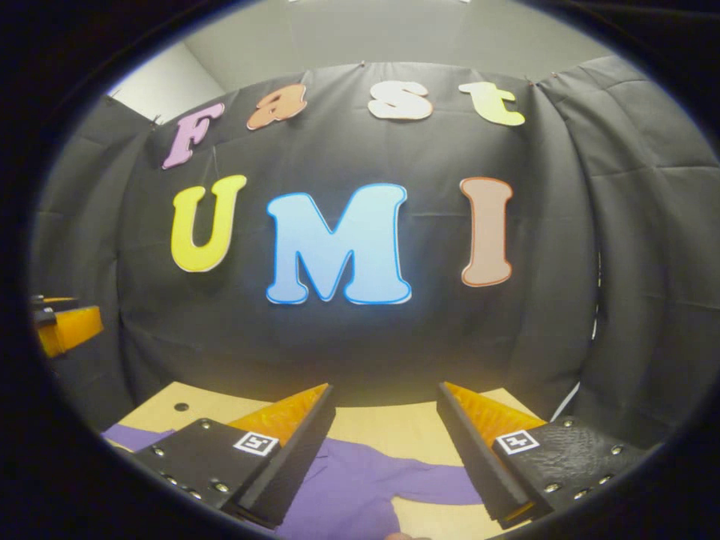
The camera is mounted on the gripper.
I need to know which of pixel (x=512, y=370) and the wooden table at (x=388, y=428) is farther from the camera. pixel (x=512, y=370)
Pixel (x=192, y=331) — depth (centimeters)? approximately 63.9 cm
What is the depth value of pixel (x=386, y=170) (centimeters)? approximately 57.8 cm
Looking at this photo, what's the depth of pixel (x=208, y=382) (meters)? approximately 0.640 m
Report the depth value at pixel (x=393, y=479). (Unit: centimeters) approximately 26.7 cm
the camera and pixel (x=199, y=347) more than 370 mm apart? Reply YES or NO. YES
